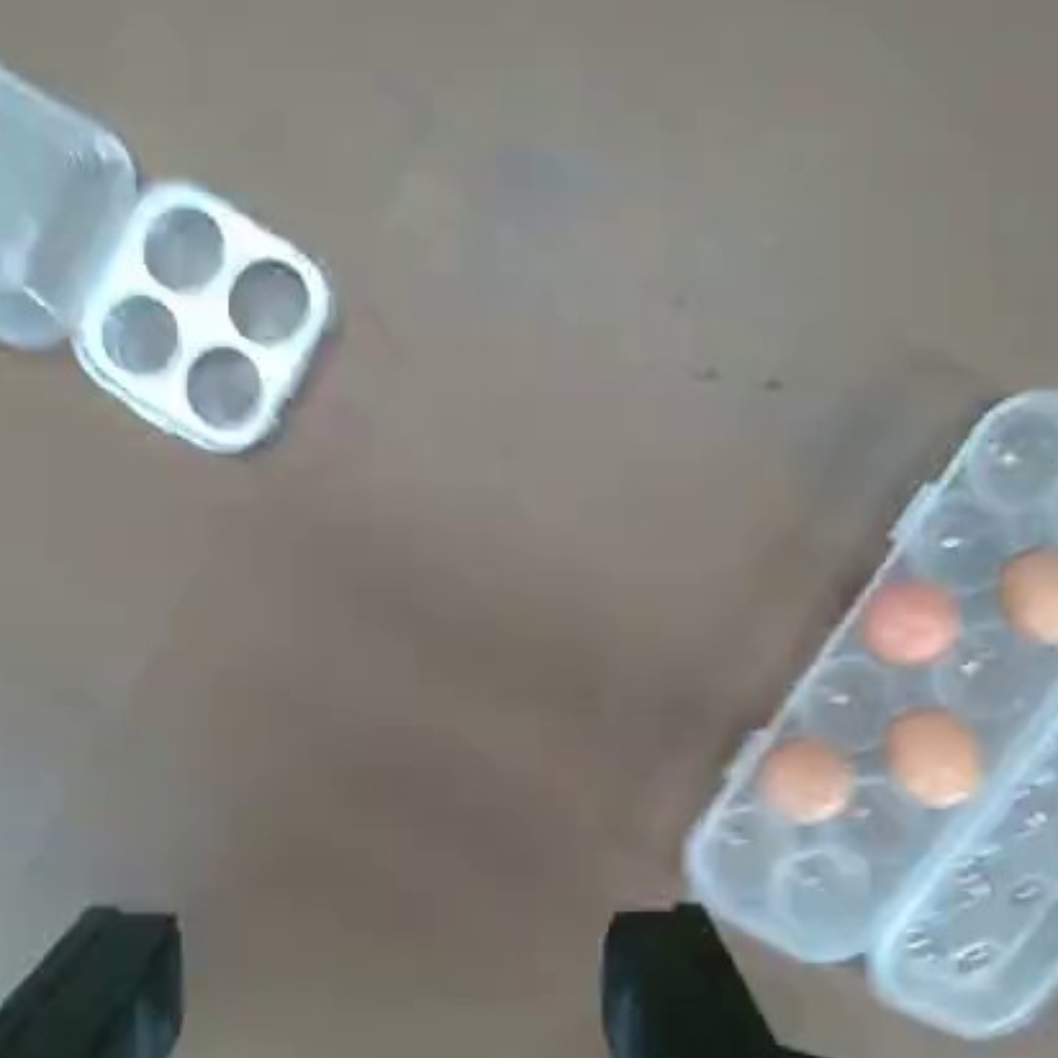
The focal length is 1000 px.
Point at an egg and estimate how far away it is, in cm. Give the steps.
Pixel: (936, 763)
Edge pixels: (896, 719), (970, 793)
Apparent size = √((970 - 896)² + (793 - 719)²) = 105 px
Real size ≈ 5.0 cm
Depth = focal length · real size / apparent size = 1000 · 5.0 / 105 = 47.6 cm
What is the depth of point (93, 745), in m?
0.559
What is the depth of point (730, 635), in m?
0.523
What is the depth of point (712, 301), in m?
0.484
